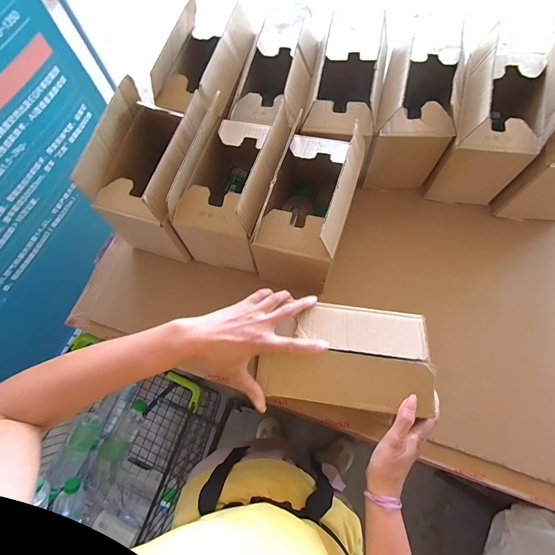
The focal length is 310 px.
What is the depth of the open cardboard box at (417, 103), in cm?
60.9
